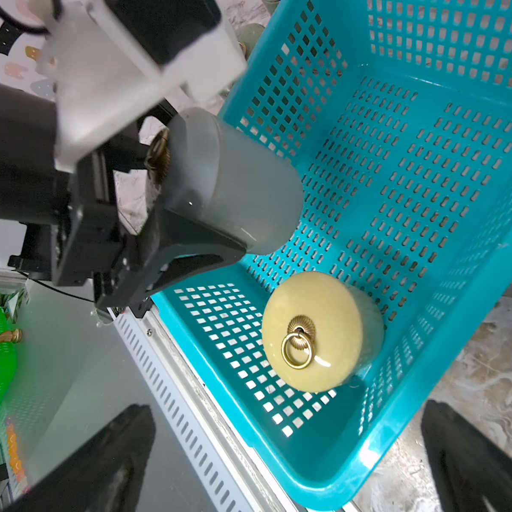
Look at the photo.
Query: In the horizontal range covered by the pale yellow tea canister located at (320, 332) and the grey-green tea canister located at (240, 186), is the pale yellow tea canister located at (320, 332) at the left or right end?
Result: Right
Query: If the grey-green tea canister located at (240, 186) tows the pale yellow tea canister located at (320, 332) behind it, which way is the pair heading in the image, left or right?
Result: Left
